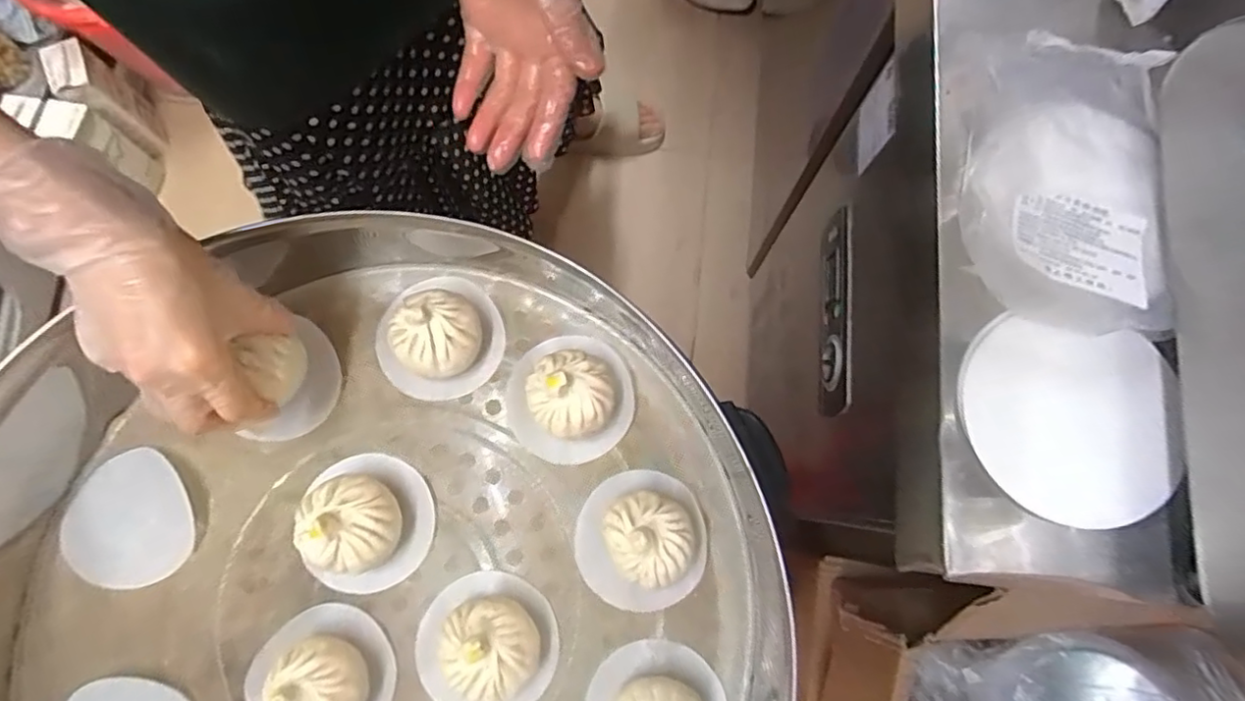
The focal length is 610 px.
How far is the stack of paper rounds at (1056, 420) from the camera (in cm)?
27.3
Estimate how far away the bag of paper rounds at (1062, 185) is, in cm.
28.1
